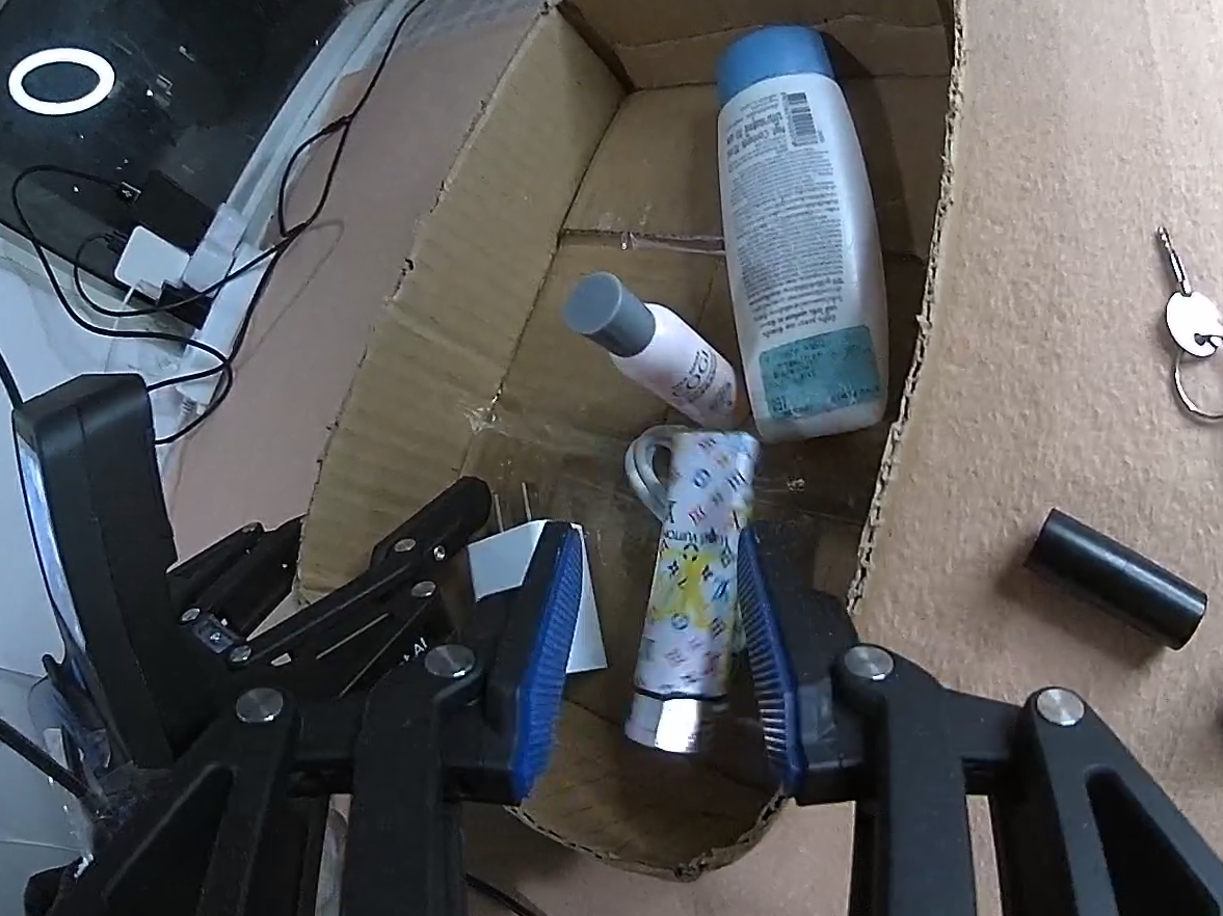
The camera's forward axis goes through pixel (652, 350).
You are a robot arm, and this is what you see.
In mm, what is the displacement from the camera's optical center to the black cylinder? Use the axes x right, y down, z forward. (102, 44, 125)
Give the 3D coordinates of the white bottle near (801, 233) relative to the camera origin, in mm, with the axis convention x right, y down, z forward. (40, -40, 171)
